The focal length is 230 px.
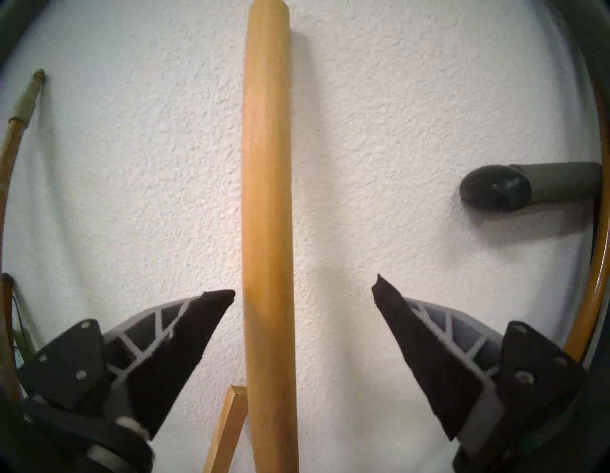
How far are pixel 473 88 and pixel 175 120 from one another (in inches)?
9.73

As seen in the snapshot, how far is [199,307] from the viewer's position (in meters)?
0.09

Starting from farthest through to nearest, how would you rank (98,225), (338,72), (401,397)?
(401,397) → (98,225) → (338,72)

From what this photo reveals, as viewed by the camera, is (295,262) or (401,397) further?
(401,397)

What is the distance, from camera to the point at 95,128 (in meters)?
0.18

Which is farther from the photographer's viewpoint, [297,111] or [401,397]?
[401,397]

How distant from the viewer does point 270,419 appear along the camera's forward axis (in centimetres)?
11.6

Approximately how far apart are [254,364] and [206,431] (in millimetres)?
215

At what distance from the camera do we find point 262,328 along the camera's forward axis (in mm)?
120

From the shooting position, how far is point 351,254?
0.628 feet

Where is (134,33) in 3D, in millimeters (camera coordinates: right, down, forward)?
(-151, -179, 160)

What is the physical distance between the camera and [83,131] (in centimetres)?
17.6

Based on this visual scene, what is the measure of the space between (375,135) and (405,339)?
148 mm

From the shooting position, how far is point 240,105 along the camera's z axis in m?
0.17

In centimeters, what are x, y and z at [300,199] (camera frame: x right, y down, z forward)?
(-0.1, -2.6, 18.4)

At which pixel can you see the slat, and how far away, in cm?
[267,198], 12.2 cm

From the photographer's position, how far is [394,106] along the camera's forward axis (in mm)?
170

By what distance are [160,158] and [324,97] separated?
0.14 m
